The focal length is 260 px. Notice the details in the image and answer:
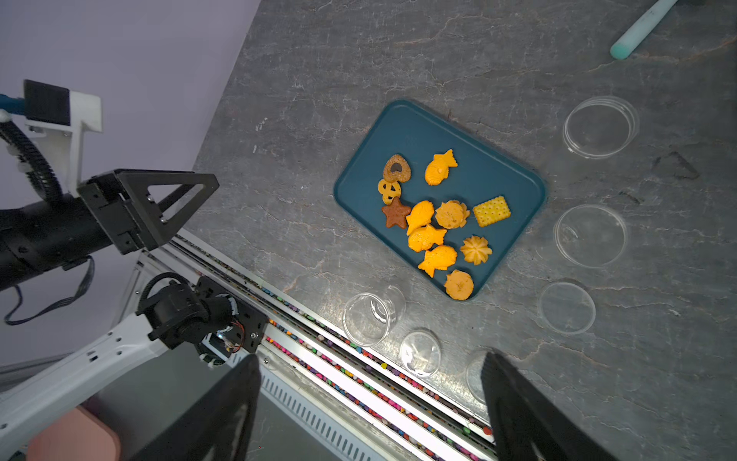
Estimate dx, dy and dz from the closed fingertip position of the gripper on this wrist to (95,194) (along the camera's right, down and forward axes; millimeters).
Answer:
(-245, -75, 133)

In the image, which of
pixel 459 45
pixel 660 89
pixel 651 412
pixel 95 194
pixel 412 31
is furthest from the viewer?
pixel 412 31

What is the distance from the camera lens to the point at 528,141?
416mm

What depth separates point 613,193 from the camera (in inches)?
14.60

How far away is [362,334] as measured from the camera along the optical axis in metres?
0.450

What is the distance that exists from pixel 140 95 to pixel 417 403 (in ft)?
2.501

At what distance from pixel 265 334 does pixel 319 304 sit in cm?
13.3

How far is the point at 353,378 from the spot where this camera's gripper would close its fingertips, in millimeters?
405

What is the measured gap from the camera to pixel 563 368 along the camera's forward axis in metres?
0.358

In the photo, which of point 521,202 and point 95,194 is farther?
point 521,202

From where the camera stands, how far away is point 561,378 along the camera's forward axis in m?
0.357

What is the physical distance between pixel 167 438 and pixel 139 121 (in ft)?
2.279

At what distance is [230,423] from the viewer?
83 mm

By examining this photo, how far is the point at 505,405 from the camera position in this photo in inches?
3.07

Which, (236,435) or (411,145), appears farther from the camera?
(411,145)

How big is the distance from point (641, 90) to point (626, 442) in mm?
452

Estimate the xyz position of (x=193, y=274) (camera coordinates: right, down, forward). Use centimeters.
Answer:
(-40.4, 10.8, 58.8)

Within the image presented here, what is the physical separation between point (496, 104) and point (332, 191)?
326 millimetres

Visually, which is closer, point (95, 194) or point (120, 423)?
point (95, 194)

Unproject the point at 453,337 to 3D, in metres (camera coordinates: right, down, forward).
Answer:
(0.131, 0.165, 0.406)

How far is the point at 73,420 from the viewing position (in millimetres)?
589

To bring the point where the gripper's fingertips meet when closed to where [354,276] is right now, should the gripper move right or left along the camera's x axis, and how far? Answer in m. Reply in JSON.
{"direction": "left", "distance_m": 0.029}

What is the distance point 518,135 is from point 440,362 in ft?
1.190

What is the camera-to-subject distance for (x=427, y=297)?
42.7 centimetres

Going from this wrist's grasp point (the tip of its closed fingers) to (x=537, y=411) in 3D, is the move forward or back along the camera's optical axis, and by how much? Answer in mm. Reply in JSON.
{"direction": "back", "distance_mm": 31}

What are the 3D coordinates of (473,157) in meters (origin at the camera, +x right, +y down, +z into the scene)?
(0.174, -0.104, 0.436)

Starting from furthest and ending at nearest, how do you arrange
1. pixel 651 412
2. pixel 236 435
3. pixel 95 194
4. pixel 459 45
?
pixel 459 45 > pixel 651 412 > pixel 95 194 > pixel 236 435
